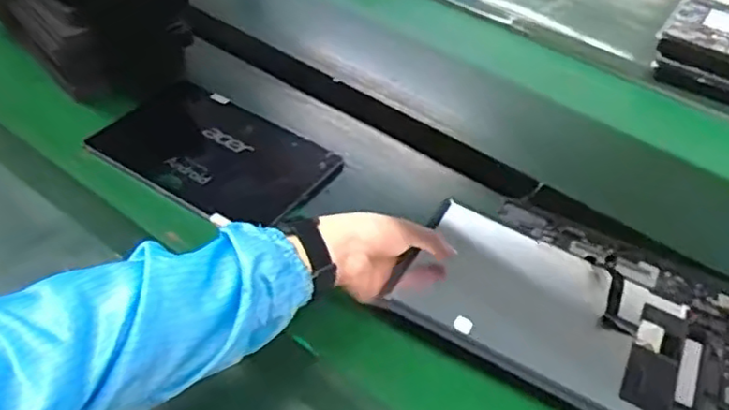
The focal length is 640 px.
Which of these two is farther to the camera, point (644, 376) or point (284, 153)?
point (284, 153)

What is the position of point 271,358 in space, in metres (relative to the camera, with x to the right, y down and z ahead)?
(-0.079, 0.130, 0.548)

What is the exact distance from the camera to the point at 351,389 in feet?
1.77

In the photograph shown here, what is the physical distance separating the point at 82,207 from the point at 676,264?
0.60 metres

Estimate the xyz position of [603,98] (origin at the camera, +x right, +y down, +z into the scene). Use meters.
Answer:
(0.344, -0.153, 0.927)

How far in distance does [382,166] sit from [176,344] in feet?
1.26

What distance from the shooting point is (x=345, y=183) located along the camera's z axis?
28.67 inches

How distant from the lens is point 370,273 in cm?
55.8

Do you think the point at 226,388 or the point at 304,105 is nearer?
the point at 226,388

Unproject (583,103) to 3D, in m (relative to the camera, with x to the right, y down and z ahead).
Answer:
(0.316, -0.147, 0.931)

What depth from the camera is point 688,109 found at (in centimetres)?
89.5

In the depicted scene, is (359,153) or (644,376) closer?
(644,376)

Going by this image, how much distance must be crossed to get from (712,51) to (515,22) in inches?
11.30

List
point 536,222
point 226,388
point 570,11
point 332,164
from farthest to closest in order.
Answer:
point 570,11, point 332,164, point 536,222, point 226,388

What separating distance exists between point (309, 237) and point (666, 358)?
1.062 feet

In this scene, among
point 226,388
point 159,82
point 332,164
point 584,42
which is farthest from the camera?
point 584,42

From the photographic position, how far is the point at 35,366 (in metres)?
0.35

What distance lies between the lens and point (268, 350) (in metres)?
0.55

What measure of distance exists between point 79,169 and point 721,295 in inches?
26.69

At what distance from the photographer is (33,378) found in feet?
1.15

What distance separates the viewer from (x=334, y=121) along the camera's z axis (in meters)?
0.82

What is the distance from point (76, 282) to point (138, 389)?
0.08m

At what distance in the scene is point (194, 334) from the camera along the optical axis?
0.43 metres
